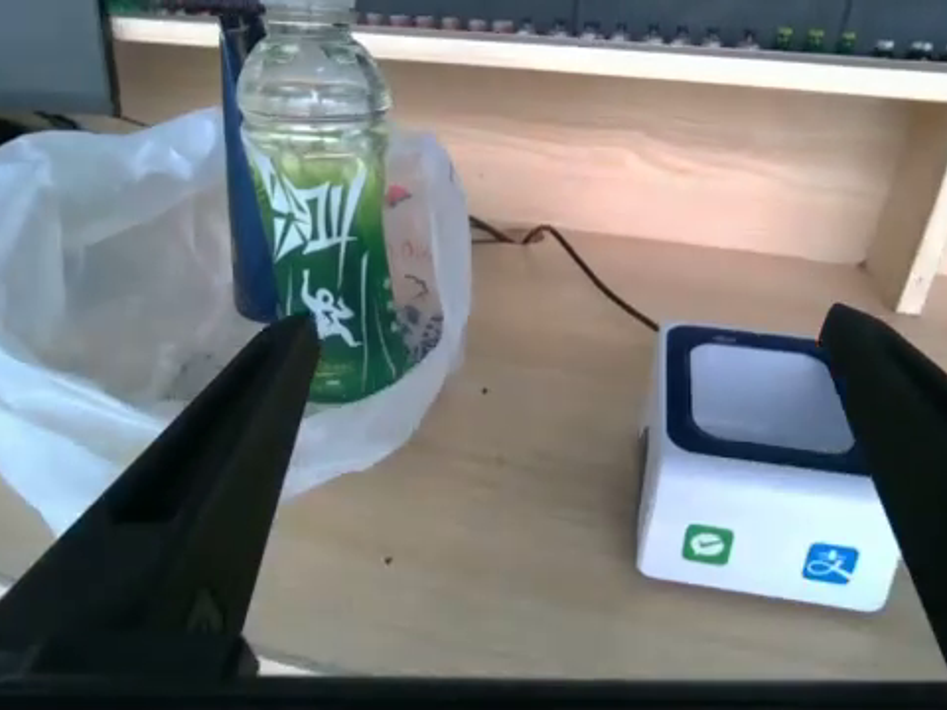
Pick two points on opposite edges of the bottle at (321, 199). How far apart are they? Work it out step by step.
Real size ≈ 5.5 cm
Endpoints: (258, 204), (384, 195)
Size in pixels = √((384 − 258)² + (204 − 195)²) = 126 px
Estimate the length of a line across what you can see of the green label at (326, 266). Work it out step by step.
Real size ≈ 5.2 cm
Endpoints: (274, 273), (388, 259)
Size in pixels = √((388 − 274)² + (273 − 259)²) = 115 px
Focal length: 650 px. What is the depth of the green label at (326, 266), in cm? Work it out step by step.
Depth = focal length × real size / size in pixels = 650 × 5.2 / 115 = 29.4 cm
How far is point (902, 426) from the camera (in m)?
0.099
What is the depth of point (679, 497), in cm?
23.7
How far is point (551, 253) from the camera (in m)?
0.599
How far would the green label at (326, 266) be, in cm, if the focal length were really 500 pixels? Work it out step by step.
Depth = focal length × real size / size in pixels = 500 × 5.2 / 115 = 22.6 cm
